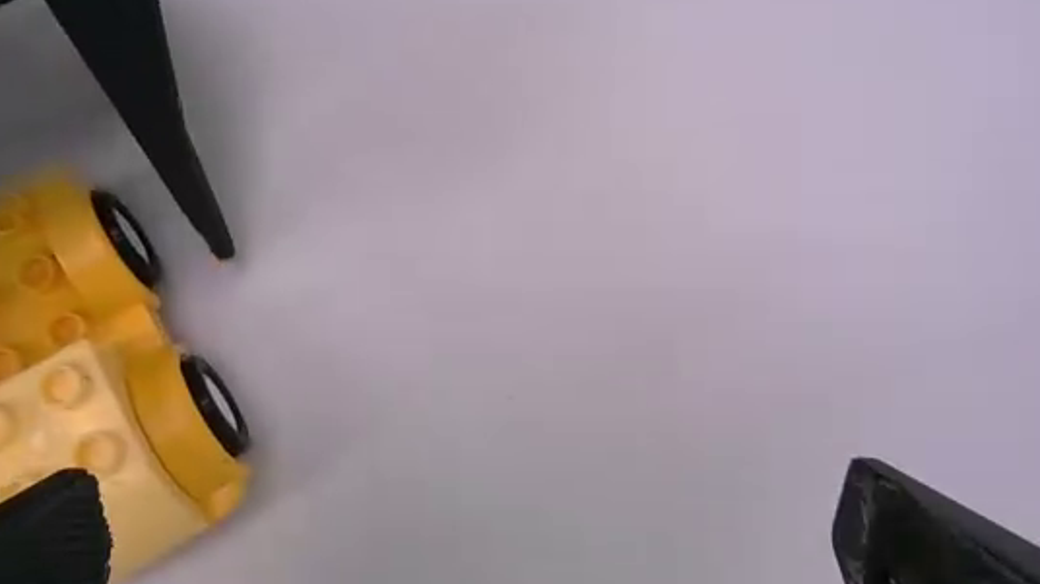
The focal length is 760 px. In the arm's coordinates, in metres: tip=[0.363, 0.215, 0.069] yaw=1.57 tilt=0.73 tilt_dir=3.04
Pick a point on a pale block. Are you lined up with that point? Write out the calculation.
Pale block: pixel (72, 435)
Going straight down, the gripper lands at: (435, 475)
Error right in the image ~ -0.076 m
Error up in the image ~ 0.010 m
Image right, in the arm's axes = (cos(yaw), sin(yaw)) = (cos(1.57), sin(1.57)) = (0.001, 1.000)
Image up, in the arm's axes = (-sin(yaw), cos(yaw)) = (-1.000, 0.001)
Move = error right * image right + error up * image up = -0.076 * (0.001, 1.000) + 0.010 * (-1.000, 0.001) = (-0.010, -0.076) m
New position = tip + move = (0.363, 0.215) + (-0.010, -0.076) = (0.353, 0.139) m
Distance to move = sqrt((-0.010)**2 + (-0.076)**2) = 0.077 m
Lined up (within 0.02 m)? 0.077 >= 0.02, so no
